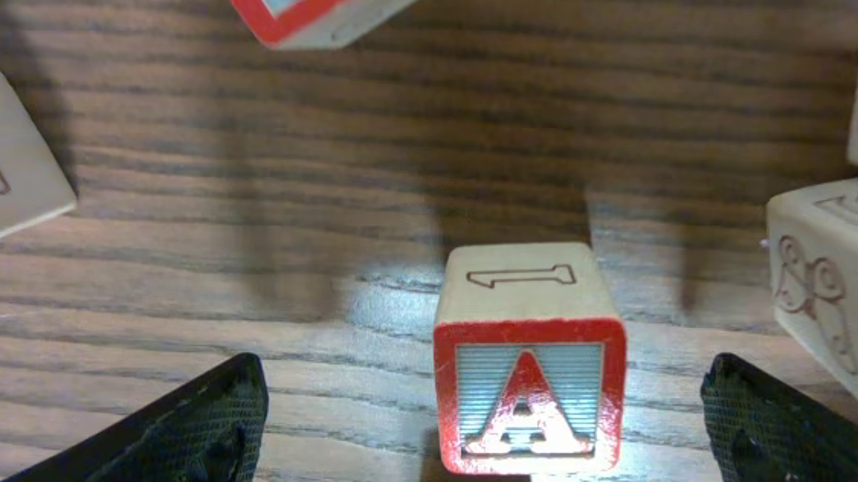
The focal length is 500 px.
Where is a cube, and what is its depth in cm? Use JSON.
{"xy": [528, 336], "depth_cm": 7.5}
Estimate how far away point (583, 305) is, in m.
0.08
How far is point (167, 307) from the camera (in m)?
0.11
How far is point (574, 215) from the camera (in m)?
0.10
